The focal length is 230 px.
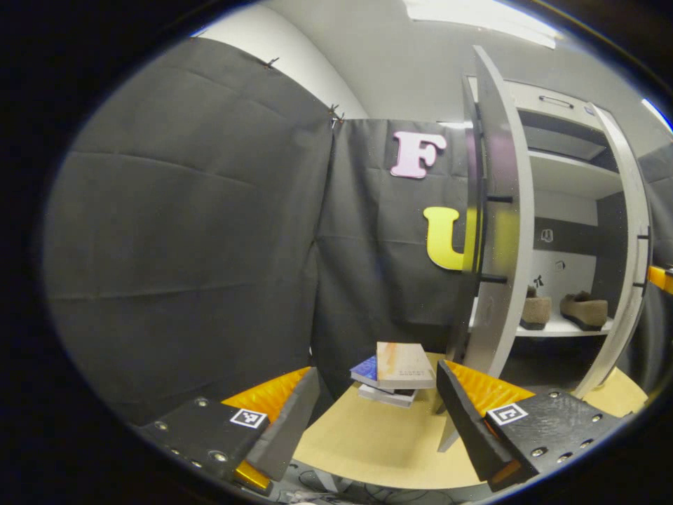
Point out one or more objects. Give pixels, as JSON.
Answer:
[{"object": "shelf", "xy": [558, 327]}, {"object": "light wooden table", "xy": [369, 449]}]

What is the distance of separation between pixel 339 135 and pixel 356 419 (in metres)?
1.55

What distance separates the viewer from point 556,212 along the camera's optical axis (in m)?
0.48

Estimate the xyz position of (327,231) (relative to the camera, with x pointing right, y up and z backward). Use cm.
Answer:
(-4.6, 12.2, -112.9)

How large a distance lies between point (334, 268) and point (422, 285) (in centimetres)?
43.7

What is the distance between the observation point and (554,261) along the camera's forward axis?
0.49 meters

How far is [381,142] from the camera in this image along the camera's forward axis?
1.11m

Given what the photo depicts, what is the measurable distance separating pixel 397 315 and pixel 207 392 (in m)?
0.93

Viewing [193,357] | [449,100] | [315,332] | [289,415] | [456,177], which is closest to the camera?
[289,415]

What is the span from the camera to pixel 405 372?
0.63m

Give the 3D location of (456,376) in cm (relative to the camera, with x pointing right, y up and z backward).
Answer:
(7.1, -8.8, -10.3)

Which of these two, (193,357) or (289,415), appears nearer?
(289,415)

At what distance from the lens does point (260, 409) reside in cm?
8.4

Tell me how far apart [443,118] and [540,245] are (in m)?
3.06

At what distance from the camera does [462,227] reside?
90.8cm

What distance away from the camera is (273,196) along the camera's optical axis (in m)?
0.86

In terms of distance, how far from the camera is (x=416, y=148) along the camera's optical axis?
1.06 metres

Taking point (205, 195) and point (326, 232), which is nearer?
point (205, 195)
